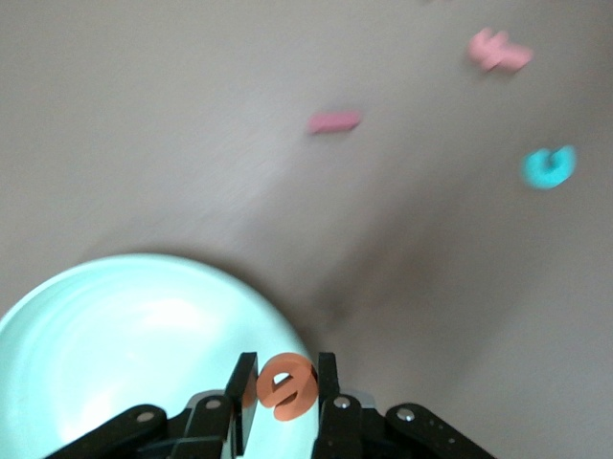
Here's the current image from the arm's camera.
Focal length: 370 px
Q1. So how far is the green plate at pixel (116, 335) from the point at (204, 46)?
A1. distance from the green plate at pixel (116, 335) to the point at (204, 46) is roughly 0.179 metres

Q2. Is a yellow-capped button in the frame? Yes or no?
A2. No

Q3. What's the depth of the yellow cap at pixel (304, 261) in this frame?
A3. I don't see a yellow cap.

